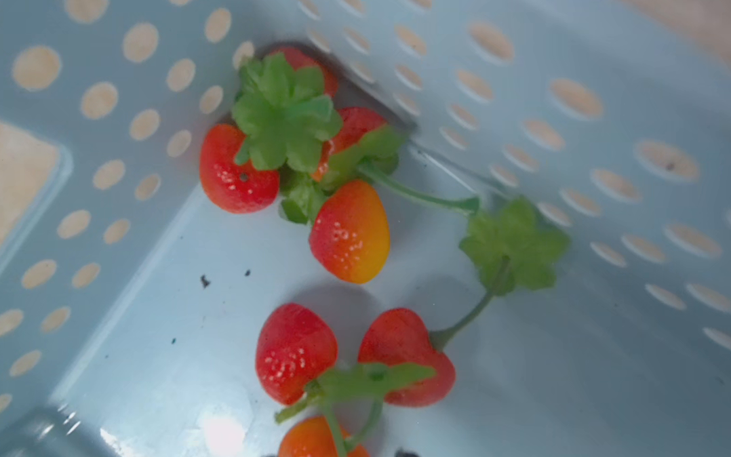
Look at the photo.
### Determine whether the point at (x=49, y=47) is located at a distance greater than 3 centimeters from the camera.
Yep.

### Say the depth of the point at (x=344, y=323).
~13.5 centimeters.

### Quick one: the point at (x=455, y=108) or the point at (x=322, y=224), which is farther out from the camera?
The point at (x=322, y=224).

### How far is it from the point at (x=322, y=224) over to the point at (x=137, y=141)?
~5.0 centimeters.

### What depth does the camera see the point at (x=137, y=141) at?
~10.9 centimeters.

